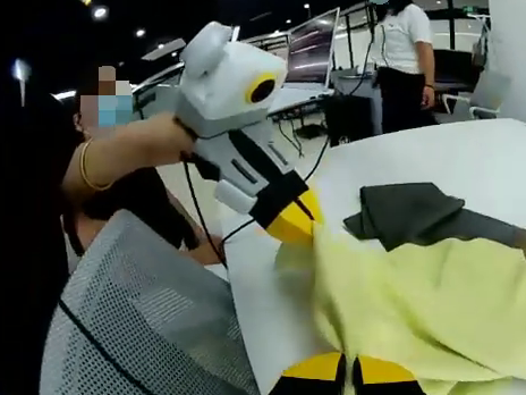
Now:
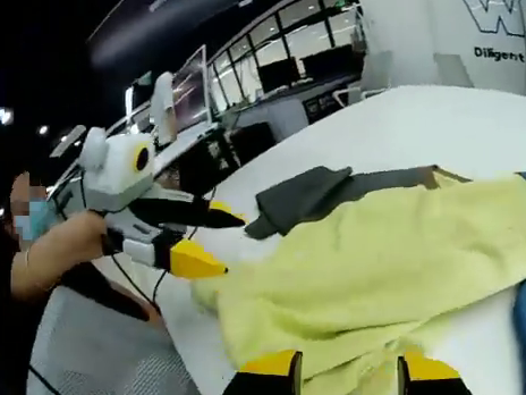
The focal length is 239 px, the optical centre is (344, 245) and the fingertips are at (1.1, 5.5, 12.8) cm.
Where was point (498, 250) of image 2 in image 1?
out of view
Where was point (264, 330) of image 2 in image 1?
[362, 340]
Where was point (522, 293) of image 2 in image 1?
out of view
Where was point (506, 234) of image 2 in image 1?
out of view
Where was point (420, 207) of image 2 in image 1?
[517, 277]
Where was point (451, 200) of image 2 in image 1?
out of view
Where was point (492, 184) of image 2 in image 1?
out of view
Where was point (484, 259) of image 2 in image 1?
out of view
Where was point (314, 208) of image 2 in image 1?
[423, 232]
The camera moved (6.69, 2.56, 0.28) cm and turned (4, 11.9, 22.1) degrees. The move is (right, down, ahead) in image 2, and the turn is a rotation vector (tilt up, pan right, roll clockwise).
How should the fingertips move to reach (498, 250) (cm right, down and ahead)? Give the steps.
Match in image 1: out of view, so can't triangulate
Estimated depth ≈ 18.1 cm
Right of the camera ≈ 13.6 cm
Down from the camera ≈ 0.4 cm
Offset = (right, down, depth) − fingertips = (13.6, 0.4, 18.1) − (1.1, 5.5, 12.8) = (12.5, -5.1, 5.3) cm
Between the fingers? no
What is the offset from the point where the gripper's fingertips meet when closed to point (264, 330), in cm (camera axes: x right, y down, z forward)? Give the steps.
Match in image 1: (362, 340)
Lens distortion: too large to triangulate
Estimated depth ≈ 18.4 cm
Right of the camera ≈ -6.7 cm
Down from the camera ≈ 7.2 cm
Offset = (right, down, depth) − fingertips = (-6.7, 7.2, 18.4) − (1.1, 5.5, 12.8) = (-7.8, 1.7, 5.6) cm
Between the fingers? no
